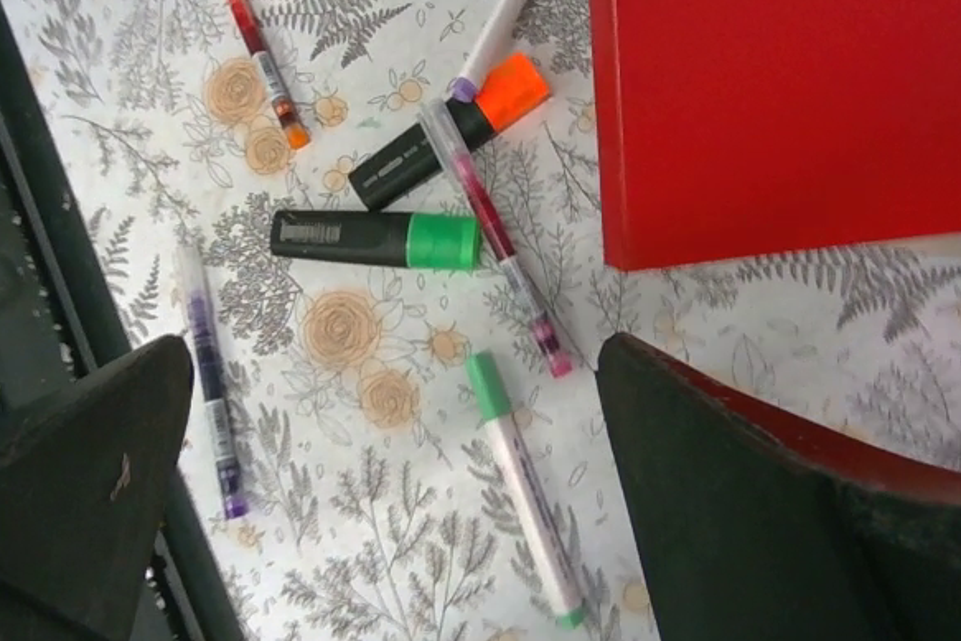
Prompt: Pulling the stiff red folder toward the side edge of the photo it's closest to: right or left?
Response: Right

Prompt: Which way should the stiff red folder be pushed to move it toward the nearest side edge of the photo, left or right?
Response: Right

